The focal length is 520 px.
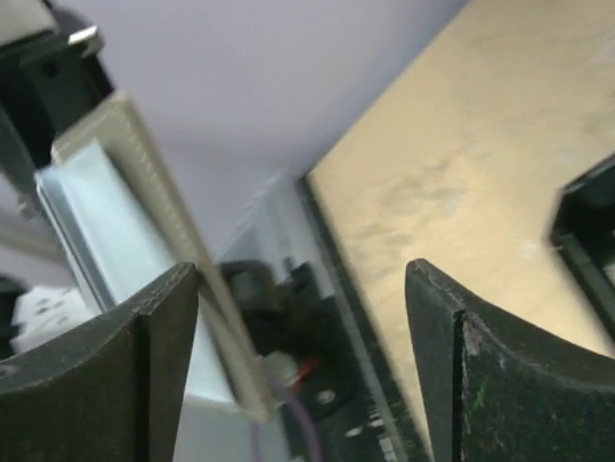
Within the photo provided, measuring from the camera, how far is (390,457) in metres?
0.509

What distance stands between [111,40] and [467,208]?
0.469m

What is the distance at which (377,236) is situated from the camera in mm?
637

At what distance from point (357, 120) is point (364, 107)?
0.076 feet

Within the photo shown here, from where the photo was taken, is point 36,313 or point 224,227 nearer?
point 36,313

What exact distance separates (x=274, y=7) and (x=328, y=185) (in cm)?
24.9

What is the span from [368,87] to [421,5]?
13.2 cm

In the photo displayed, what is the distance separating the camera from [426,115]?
65.1 centimetres

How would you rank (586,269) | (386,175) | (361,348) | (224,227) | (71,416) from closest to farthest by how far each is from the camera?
(71,416) < (586,269) < (361,348) < (386,175) < (224,227)

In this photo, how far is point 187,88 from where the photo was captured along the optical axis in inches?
27.55

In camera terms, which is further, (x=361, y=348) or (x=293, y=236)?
(x=293, y=236)

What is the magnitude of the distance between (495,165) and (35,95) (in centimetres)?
44.4

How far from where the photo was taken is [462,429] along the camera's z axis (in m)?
0.096

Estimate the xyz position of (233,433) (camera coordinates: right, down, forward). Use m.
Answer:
(-0.096, 0.264, 0.689)

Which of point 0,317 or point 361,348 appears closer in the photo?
point 0,317

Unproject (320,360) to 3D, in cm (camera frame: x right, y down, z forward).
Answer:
(1.5, 14.9, 61.0)

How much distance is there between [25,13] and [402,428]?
46.2 centimetres

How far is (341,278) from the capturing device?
65.5 cm

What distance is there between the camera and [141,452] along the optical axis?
98mm

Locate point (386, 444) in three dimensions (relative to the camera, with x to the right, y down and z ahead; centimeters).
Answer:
(7.8, 20.8, 51.8)

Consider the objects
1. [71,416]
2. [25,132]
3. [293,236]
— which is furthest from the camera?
[293,236]

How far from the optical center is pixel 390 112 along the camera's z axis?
2.318 ft

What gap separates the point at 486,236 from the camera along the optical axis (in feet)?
1.713
